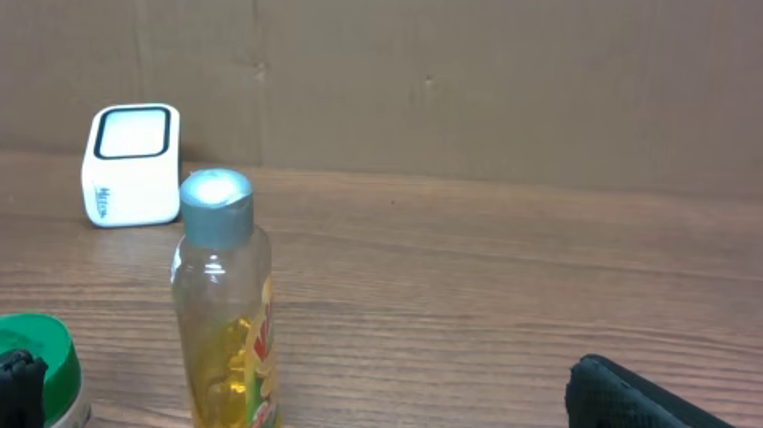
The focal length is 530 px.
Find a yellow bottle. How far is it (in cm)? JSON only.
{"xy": [220, 262], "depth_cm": 22.5}
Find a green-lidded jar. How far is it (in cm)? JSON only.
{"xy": [34, 333], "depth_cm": 25.3}
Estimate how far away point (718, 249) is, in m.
0.484
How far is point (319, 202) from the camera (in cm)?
56.7
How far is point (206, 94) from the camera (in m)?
0.633
